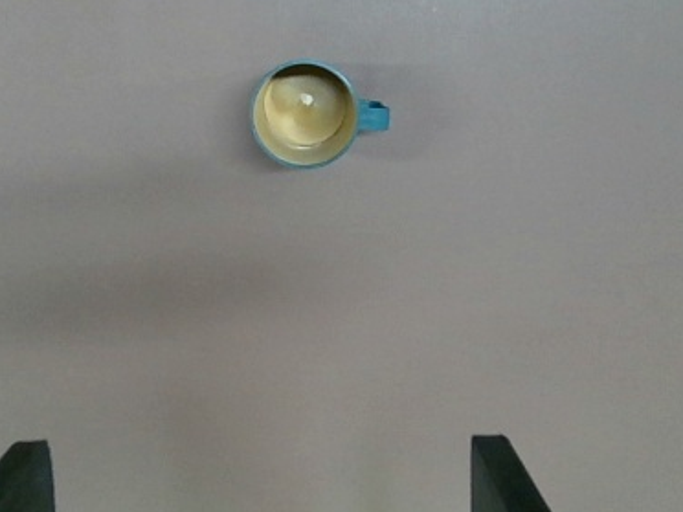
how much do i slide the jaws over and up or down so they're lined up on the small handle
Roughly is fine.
right: 66 mm and up: 74 mm

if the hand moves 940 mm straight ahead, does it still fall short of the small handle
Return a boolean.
false

